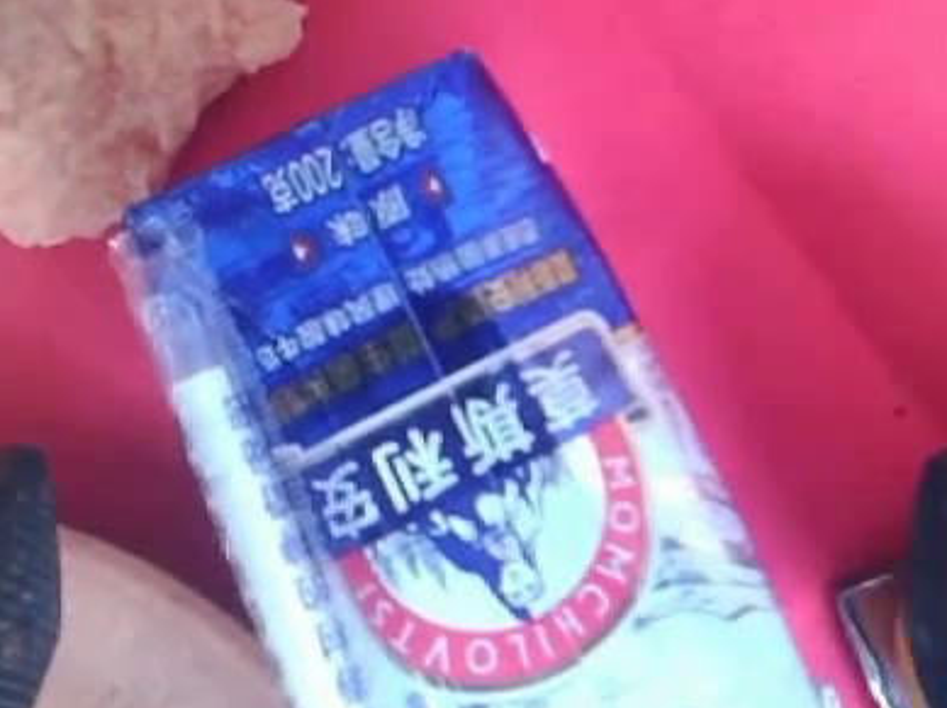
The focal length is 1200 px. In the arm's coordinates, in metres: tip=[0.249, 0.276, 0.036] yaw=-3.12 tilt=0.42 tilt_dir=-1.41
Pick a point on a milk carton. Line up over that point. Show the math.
Milk carton: at (439, 444)
Spot straight below the gripper: (496, 530)
Error right in the picture ~ -0.006 m
Error up in the picture ~ 0.008 m
Picture right, in the arm's axes = (cos(yaw), sin(yaw)) = (cos(-3.12), sin(-3.12)) = (-1.000, -0.022)
Picture up, in the arm's axes = (-sin(yaw), cos(yaw)) = (0.022, -1.000)
Move = error right * picture right + error up * picture up = -0.006 * (-1.000, -0.022) + 0.008 * (0.022, -1.000) = (0.006, -0.008) m
Target = tip + move = (0.249, 0.276) + (0.006, -0.008) = (0.255, 0.268) m
Length of the move = sqrt(0.006**2 + (-0.008)**2) = 0.010 m
Already lined up (within 0.02 m)? 0.010 < 0.02, so yes
